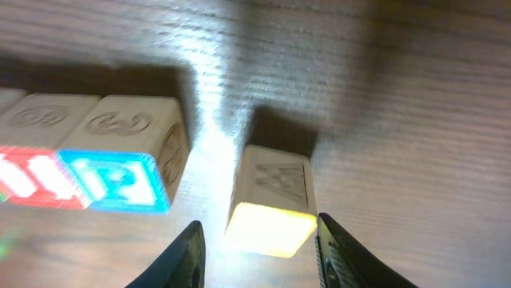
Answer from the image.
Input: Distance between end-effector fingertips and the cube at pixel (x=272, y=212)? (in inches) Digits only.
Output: 0.5
